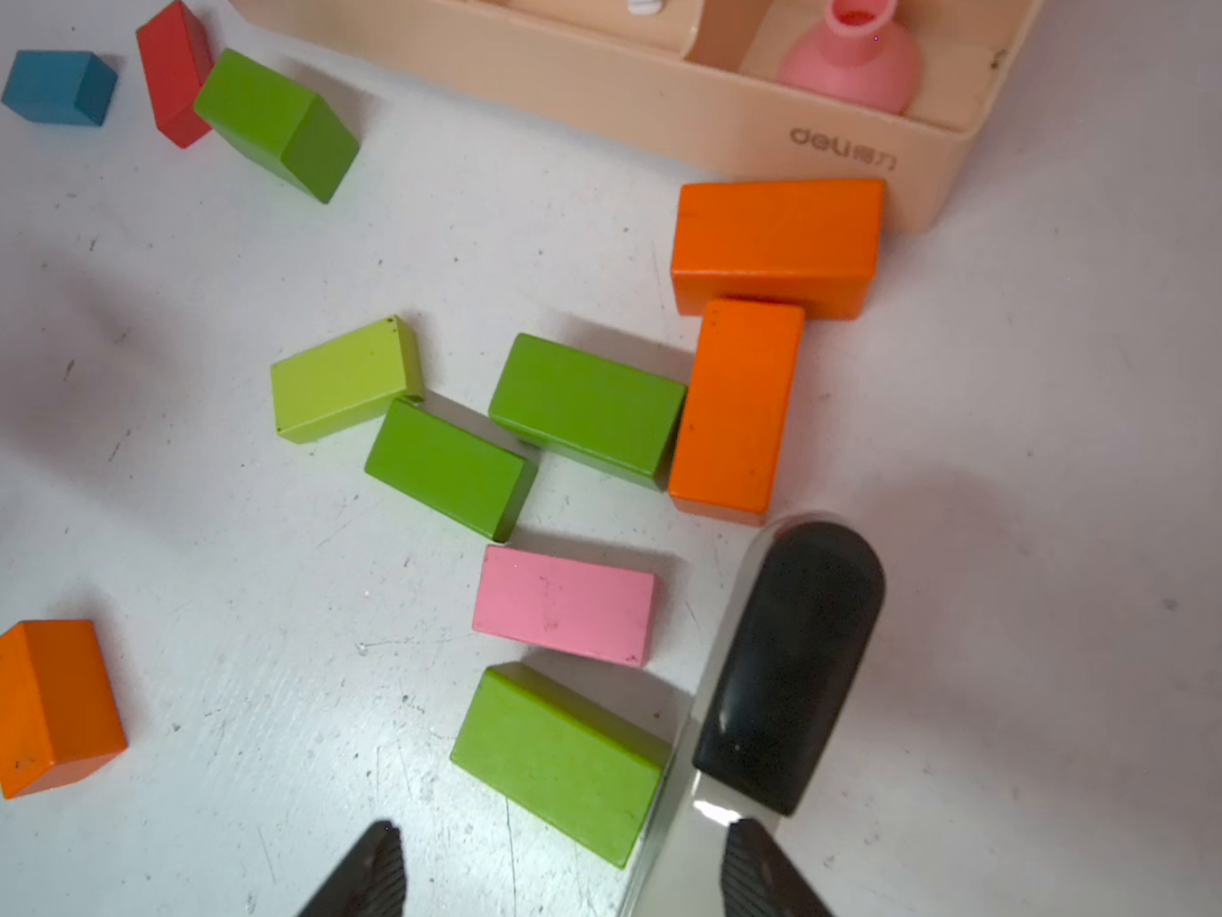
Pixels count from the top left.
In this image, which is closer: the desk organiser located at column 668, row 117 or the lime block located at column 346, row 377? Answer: The desk organiser is closest.
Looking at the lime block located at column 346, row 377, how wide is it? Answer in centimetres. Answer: About 3.3 centimetres.
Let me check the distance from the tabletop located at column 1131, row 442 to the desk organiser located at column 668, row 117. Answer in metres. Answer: Estimated: 0.171 metres.
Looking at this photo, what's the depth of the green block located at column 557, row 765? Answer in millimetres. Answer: Close to 181 millimetres.
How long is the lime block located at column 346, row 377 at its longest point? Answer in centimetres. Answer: Looks like 6.4 centimetres.
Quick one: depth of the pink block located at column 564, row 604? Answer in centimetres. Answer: Depth: 20.0 centimetres.
